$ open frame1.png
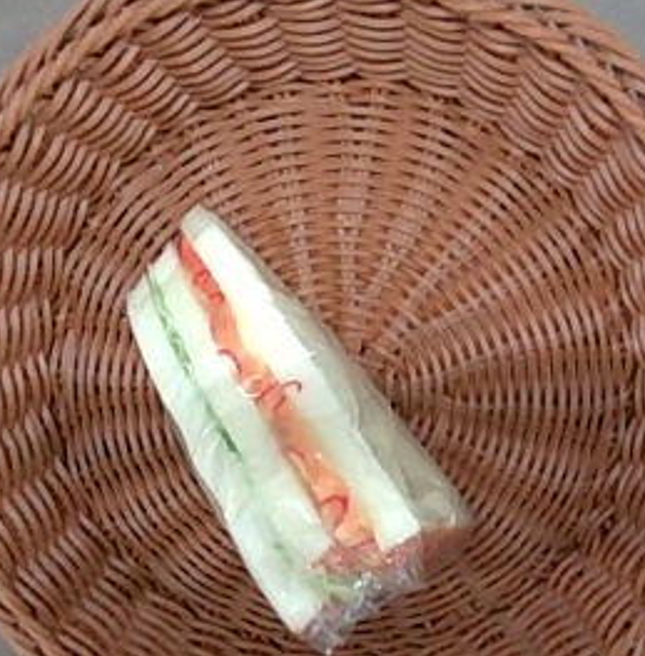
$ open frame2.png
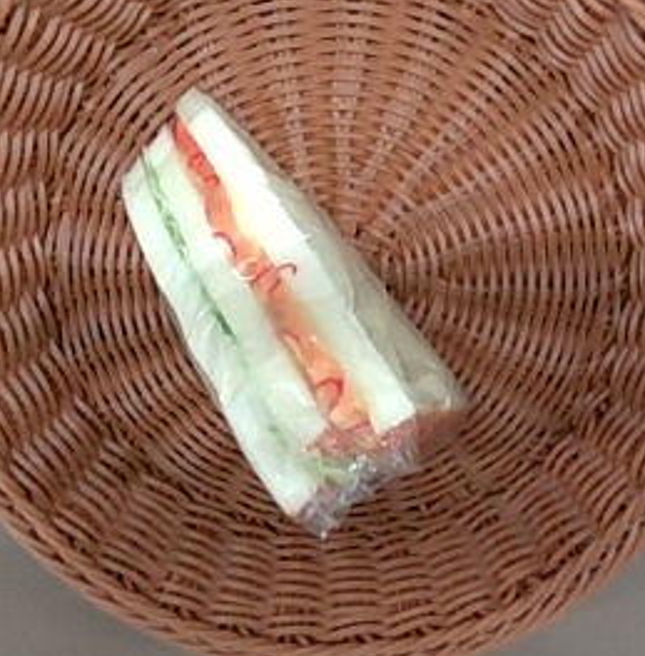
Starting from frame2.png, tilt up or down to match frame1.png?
up
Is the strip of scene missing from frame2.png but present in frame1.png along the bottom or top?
top
